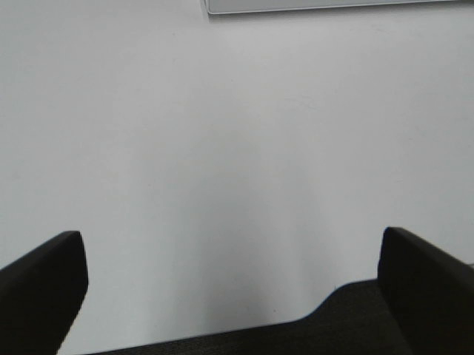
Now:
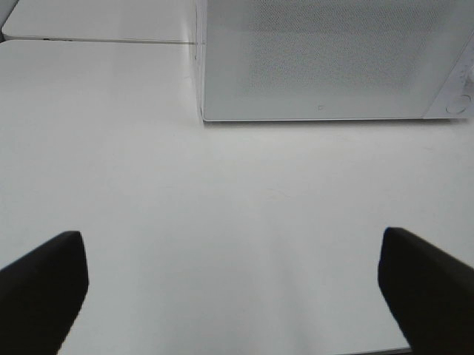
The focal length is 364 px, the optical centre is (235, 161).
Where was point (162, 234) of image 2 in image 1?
[168, 161]
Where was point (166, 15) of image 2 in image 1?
out of view
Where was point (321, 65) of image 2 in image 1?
out of view
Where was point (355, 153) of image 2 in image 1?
[389, 48]
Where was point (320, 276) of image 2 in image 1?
[345, 201]
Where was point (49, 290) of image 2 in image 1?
on the gripper
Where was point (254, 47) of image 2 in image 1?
out of view
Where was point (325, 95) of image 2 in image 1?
out of view
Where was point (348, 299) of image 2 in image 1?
[375, 224]
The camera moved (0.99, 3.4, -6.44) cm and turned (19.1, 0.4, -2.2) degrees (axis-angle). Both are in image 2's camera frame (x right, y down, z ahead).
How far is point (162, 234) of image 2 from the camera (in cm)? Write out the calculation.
Same point in image 1: (168, 161)
Lens distortion: small
Corrected for the turn = (168, 161) rotated by (-19.1, -0.4, 2.2) degrees = (159, 284)
Parallax in y = 284 - 234 = 50 px
Pixels from centre = 284 - 161 = 123 px
Depth = (focal length × move down - pixels from centre × move ahead) / parallax = (364 × 3.4 - 123 × (-6.44)) / 50 = (1237.6 - (-792.12)) / 50 = 2029.72 / 50 = 40.6 cm
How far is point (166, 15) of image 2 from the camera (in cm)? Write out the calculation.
Same point in image 1: out of view, so can't triangulate
Depth by eye ≈ 73.5 cm
